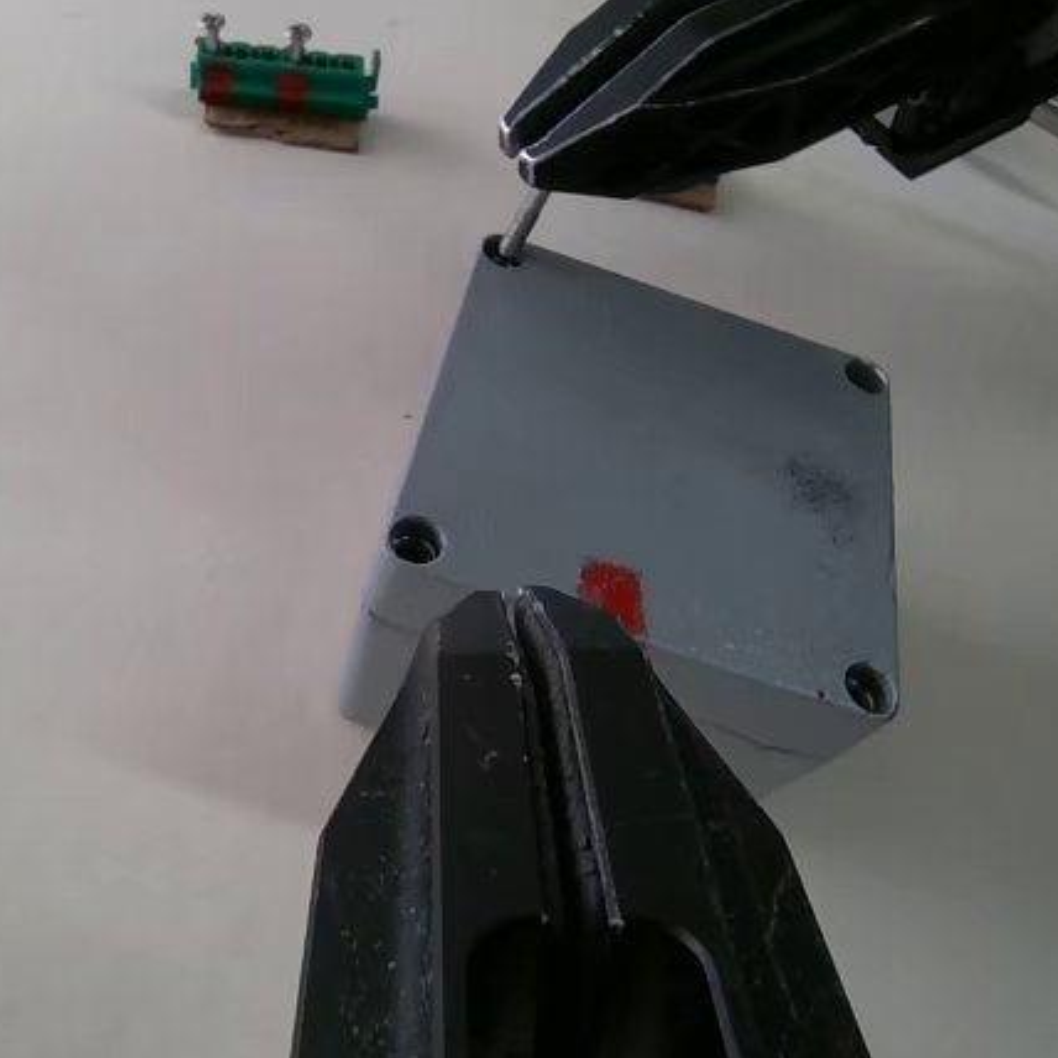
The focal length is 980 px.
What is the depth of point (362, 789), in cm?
6.8
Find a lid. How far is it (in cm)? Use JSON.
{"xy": [656, 488], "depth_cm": 14.8}
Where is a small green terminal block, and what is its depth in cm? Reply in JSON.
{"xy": [280, 80], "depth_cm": 25.4}
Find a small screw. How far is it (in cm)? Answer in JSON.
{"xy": [517, 221], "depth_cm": 16.1}
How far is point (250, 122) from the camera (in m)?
0.258
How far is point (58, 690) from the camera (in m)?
0.170
